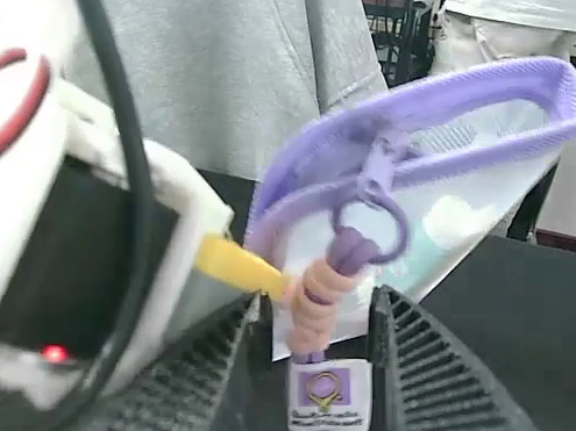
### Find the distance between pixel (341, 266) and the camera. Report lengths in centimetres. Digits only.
13.1

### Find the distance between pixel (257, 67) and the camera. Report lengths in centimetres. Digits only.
50.2

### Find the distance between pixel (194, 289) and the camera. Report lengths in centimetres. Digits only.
11.5

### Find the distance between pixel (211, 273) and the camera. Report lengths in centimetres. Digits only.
11.8

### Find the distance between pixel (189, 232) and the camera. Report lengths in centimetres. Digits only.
10.8

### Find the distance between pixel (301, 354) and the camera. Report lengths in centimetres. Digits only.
13.2

